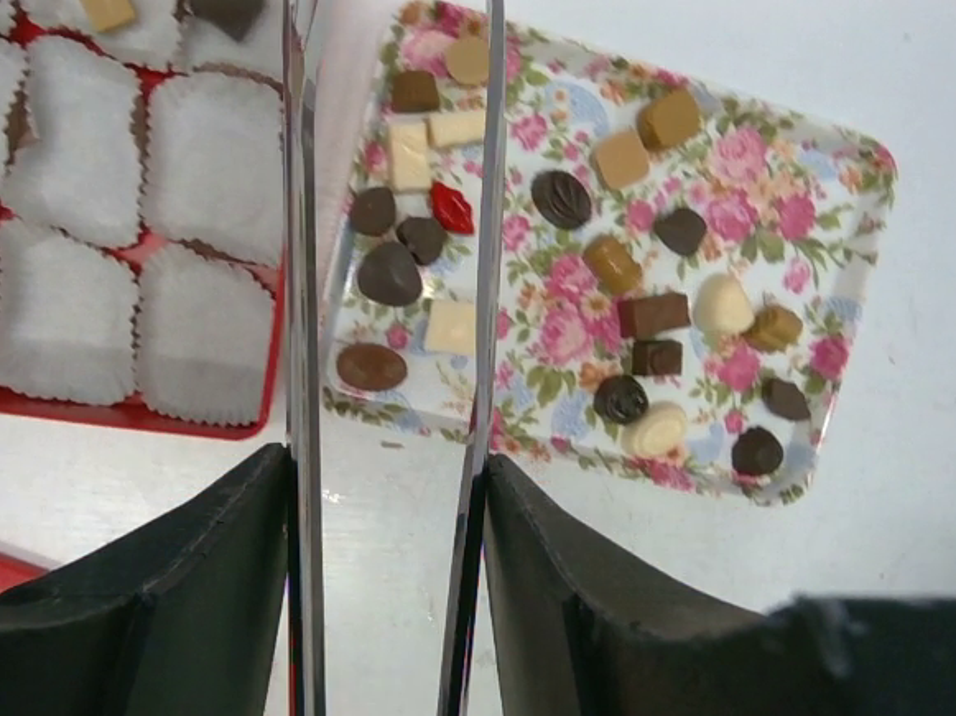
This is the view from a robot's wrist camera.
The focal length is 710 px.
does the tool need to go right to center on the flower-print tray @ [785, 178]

Yes

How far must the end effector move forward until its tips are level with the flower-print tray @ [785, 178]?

0.263 m

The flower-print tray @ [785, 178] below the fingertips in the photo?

No

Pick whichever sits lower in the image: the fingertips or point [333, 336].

The fingertips

